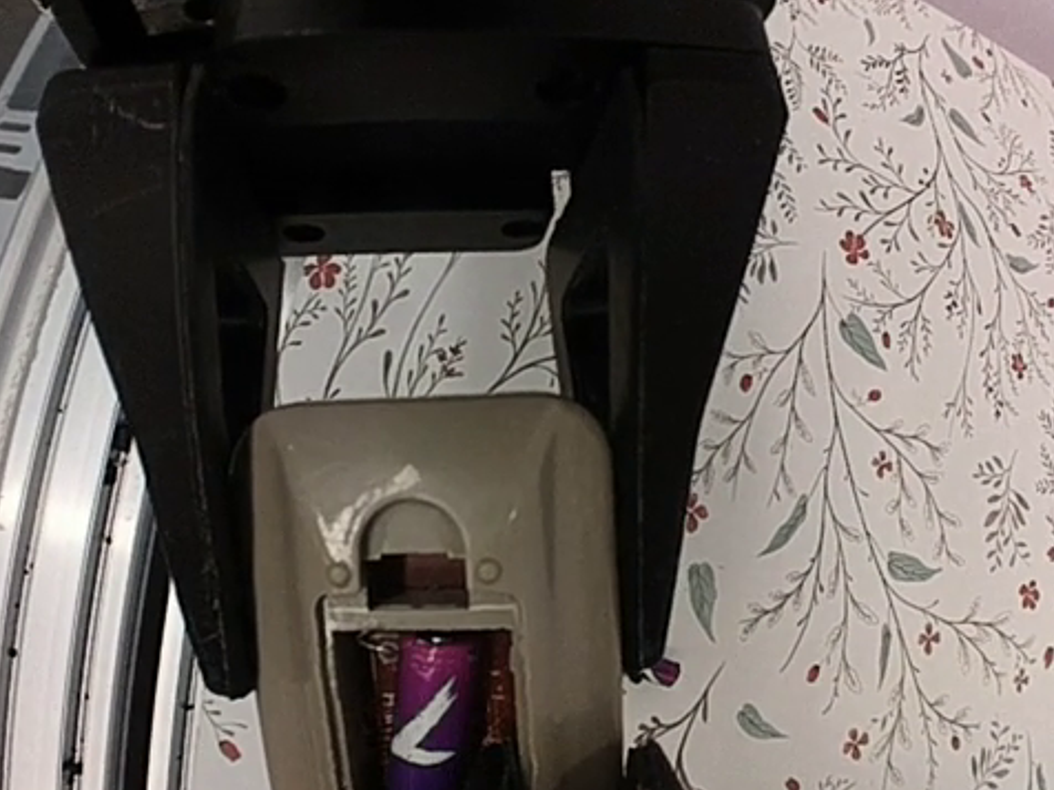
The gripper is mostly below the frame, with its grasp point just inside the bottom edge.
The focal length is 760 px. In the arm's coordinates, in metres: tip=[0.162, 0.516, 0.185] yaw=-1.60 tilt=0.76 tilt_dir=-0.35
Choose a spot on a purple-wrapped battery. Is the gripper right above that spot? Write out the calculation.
Purple-wrapped battery: at (437, 676)
Where the gripper would land: (571, 770)
Error right in the picture ≈ -0.018 m
Error up in the picture ≈ 0.015 m
Picture right, in the arm's axes = (cos(yaw), sin(yaw)) = (cos(-1.60), sin(-1.60)) = (-0.029, -1.000)
Picture up, in the arm's axes = (-sin(yaw), cos(yaw)) = (1.000, -0.029)
Move = error right × picture right + error up × picture up = -0.018 × (-0.029, -1.000) + 0.015 × (1.000, -0.029) = (0.016, 0.018) m
New position = tip + move = (0.162, 0.516) + (0.016, 0.018) = (0.178, 0.534) m
Length of the move = √(0.016² + 0.018²) = 0.024 m
Lined up (within 0.02 m)? 0.024 ≥ 0.02, so no
